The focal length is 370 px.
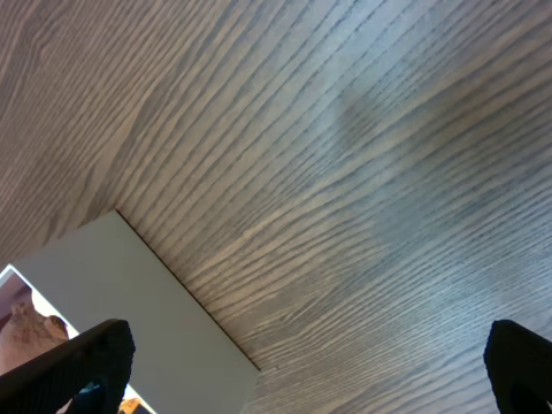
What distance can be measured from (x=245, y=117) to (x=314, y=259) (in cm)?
11.2

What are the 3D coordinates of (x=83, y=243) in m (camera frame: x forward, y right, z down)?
(0.295, -0.146, 0.028)

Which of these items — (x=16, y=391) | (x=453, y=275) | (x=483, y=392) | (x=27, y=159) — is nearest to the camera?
(x=16, y=391)

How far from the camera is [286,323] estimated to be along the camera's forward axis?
30.4 centimetres

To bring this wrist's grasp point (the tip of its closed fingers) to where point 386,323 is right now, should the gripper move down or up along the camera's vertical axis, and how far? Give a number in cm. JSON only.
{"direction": "down", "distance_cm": 5.3}

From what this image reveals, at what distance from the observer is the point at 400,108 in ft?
0.711

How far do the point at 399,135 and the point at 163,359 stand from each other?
0.237 m

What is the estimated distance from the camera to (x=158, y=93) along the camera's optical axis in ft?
0.877

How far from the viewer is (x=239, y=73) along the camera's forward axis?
0.242 meters

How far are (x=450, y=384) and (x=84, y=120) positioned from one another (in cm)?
34.7

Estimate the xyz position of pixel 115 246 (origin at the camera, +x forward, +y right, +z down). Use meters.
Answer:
(0.313, -0.129, 0.032)

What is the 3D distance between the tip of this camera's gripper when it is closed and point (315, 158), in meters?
0.166

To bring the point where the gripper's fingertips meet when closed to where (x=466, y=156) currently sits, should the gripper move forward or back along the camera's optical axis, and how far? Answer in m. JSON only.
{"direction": "forward", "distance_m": 0.119}

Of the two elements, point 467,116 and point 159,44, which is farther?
point 159,44

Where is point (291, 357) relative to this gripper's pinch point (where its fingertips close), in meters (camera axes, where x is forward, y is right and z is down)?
(0.222, 0.007, 0.093)

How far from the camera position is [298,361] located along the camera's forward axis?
31.5cm

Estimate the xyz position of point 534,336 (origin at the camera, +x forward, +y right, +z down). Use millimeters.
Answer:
(75, 55, 28)

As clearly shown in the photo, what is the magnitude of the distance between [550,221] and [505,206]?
0.088ft

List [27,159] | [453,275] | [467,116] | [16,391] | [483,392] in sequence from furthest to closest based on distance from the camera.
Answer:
[27,159] > [483,392] > [453,275] > [467,116] > [16,391]

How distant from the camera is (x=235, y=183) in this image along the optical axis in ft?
0.896

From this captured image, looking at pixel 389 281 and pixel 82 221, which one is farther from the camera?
pixel 82 221

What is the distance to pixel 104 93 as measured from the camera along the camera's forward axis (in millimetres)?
283

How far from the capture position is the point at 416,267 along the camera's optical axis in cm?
24.9

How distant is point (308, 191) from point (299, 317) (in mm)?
108

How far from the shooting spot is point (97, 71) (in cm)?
27.8

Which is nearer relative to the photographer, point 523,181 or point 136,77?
point 523,181
